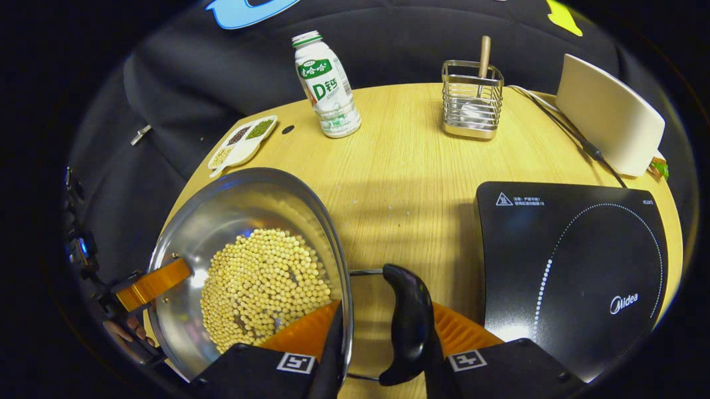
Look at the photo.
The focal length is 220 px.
proximity winner the spot at pixel (224, 165) vs the table at (410, 165): The table at (410, 165).
proximity winner the spot at pixel (491, 272) vs the steel pot at (231, 221): The spot at pixel (491, 272).
the spot at pixel (383, 158) ↔ the steel pot at (231, 221) distance: 216 millimetres.
